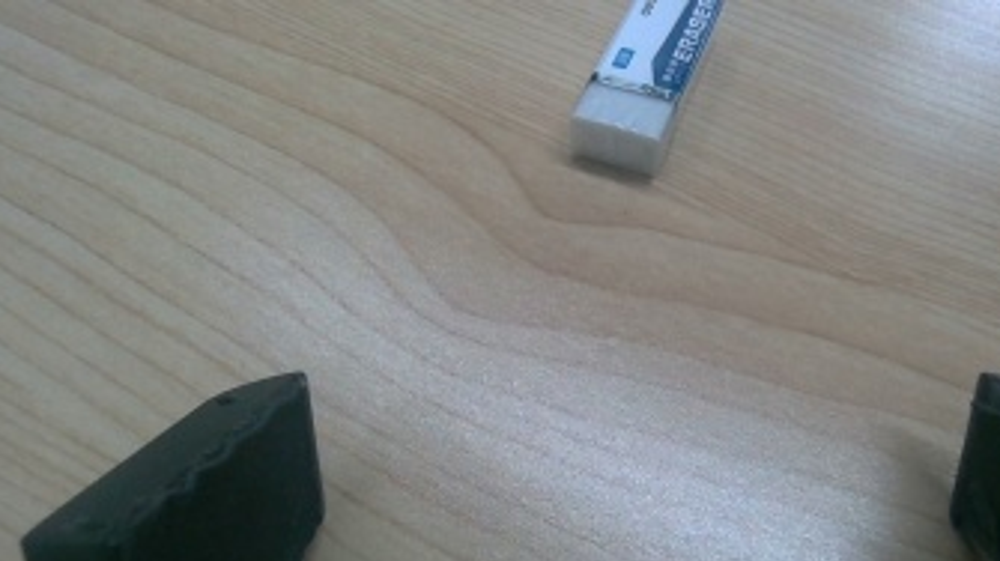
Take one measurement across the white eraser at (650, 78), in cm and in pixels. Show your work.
Real span ≈ 1.7 cm
Endpoints: (605, 60), (685, 93)
Span in pixels = sqrt((685 - 605)^2 + (93 - 60)^2) = 87 px
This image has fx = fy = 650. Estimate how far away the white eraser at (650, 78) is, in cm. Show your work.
Depth = focal length * real span / span in pixels = 650 * 1.7 / 87 = 12.7 cm
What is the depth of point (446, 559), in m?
0.09
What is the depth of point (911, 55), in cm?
14.1
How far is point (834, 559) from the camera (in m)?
0.09
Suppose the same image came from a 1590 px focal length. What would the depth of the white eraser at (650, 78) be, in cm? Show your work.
Depth = focal length * real span / span in pixels = 1590 * 1.7 / 87 = 31.1 cm
